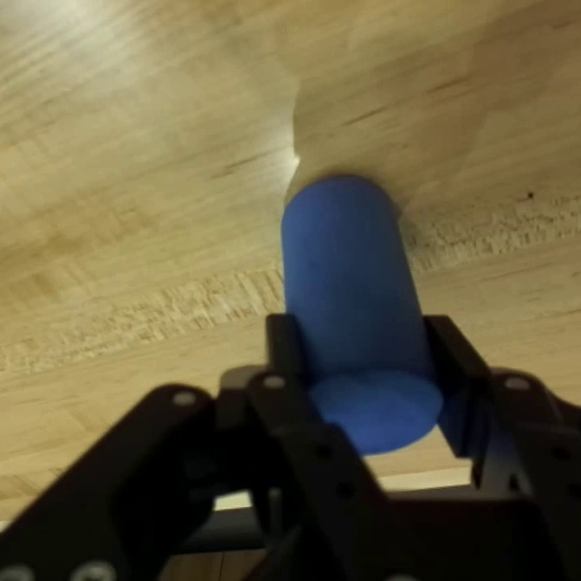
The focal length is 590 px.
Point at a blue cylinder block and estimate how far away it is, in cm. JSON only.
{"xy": [353, 274], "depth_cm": 15.7}
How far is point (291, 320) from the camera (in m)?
0.158
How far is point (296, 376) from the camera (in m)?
0.133
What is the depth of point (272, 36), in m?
0.162
